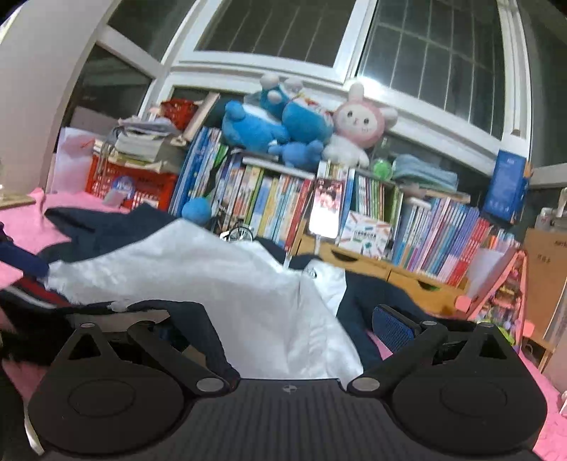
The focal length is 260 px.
| lens-to-red crate at <138, 188> distance | 66.7 centimeters. |
| distance the red crate at <138, 188> to the pink rabbit plush at <358, 124> | 65.3 centimeters. |
| the pink rabbit plush at <358, 124> z distance from camera | 68.8 centimeters. |
| estimated depth of the surface at <496, 287> | 43.1 centimeters. |
| camera-to-surface at <351, 306> distance | 38.1 centimeters. |
| the surface at <125, 182> depth from viewpoint | 67.0 centimeters. |
